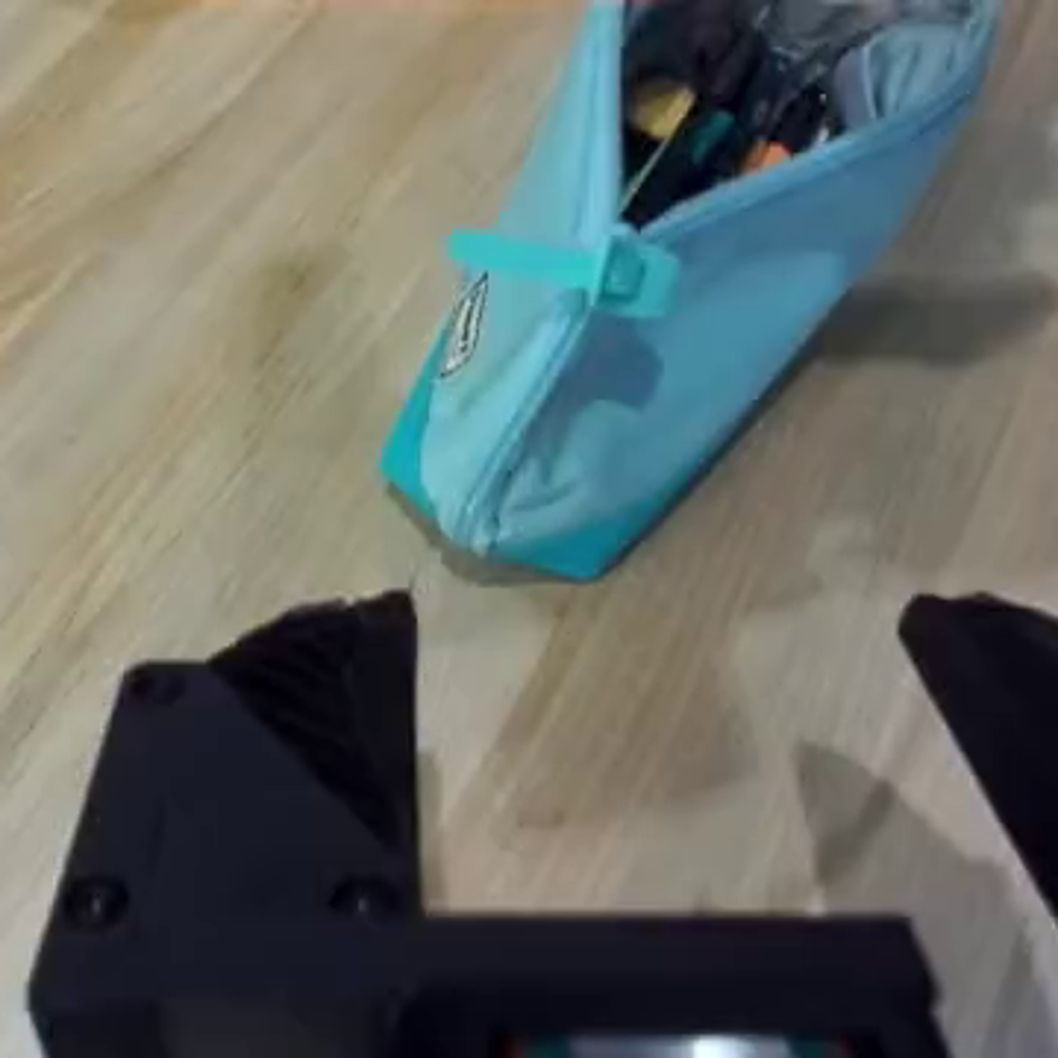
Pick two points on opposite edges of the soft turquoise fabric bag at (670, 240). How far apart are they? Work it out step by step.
Physical size ≈ 9.8 cm
Edges: (528, 156), (816, 327)
Size in pixels = √((816 - 528)² + (327 - 156)²) = 335 px
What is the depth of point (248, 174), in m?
0.42
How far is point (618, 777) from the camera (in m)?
0.29
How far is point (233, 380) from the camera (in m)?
0.37
